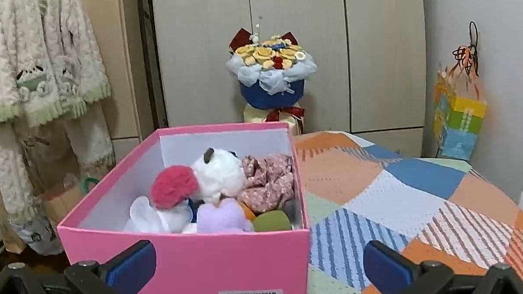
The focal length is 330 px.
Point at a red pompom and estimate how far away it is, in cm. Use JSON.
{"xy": [174, 185], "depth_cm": 36.4}
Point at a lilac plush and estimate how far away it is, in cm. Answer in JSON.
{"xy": [221, 216], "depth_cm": 33.3}
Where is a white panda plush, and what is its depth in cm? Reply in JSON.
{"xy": [218, 172], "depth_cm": 39.2}
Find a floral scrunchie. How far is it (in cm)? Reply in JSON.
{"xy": [270, 177], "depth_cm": 39.8}
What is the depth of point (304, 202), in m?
0.251
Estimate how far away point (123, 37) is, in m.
1.163
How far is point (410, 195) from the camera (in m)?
0.457
